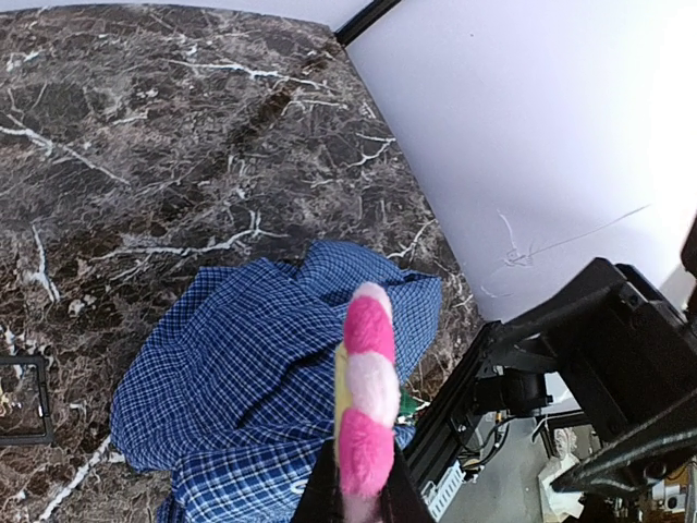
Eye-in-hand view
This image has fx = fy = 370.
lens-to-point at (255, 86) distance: 49 cm.
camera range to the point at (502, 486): 59 cm.
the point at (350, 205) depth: 54 cm.
